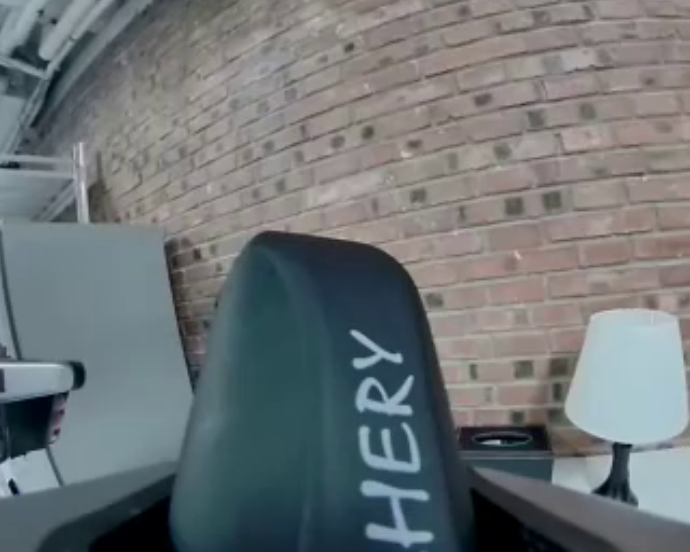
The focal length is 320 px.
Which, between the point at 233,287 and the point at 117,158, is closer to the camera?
the point at 233,287

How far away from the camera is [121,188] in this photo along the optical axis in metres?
1.196

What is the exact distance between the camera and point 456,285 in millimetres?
714

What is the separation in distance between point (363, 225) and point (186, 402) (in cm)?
81.6

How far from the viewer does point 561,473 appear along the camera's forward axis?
569mm

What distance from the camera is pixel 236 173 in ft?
3.088

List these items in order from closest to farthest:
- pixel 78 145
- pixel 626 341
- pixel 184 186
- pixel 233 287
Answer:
pixel 233 287 < pixel 626 341 < pixel 184 186 < pixel 78 145

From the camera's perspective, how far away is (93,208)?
1312 mm

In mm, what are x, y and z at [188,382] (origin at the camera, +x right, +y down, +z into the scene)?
(-535, 358, 1002)

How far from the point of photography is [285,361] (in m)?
0.075

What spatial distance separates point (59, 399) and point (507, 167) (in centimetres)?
82.2

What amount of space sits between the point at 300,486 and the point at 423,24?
0.935m

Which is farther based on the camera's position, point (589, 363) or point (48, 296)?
point (48, 296)

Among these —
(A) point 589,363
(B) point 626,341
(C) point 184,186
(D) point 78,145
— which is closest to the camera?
(B) point 626,341

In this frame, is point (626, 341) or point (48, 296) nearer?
point (626, 341)

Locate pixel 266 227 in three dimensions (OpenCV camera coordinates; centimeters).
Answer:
(-22.3, -14.0, 91.0)

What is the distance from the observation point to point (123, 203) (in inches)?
47.03

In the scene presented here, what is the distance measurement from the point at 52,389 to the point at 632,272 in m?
0.920

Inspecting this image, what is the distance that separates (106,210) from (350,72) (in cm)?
120.1

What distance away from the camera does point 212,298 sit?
1.018 meters

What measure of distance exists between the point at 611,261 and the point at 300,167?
2.527ft

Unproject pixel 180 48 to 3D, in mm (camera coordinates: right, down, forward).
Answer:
(-605, -864, 1018)

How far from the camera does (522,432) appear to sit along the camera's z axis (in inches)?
24.75
